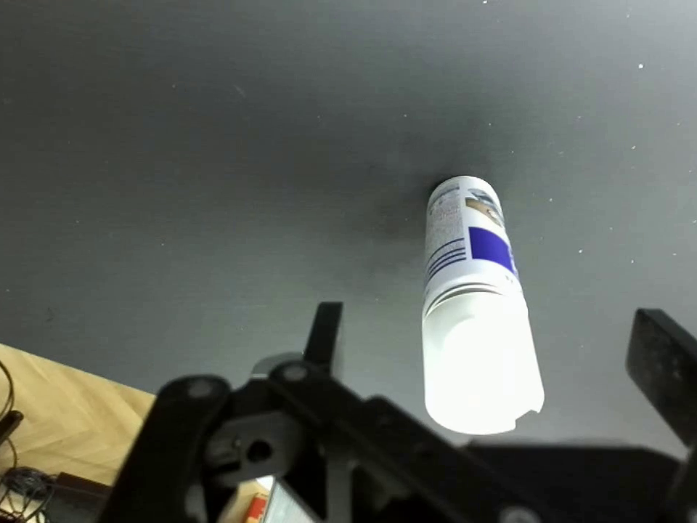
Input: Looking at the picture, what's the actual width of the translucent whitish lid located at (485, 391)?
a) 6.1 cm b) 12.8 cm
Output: a) 6.1 cm
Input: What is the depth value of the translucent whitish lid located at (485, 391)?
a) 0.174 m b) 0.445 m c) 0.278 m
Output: c) 0.278 m
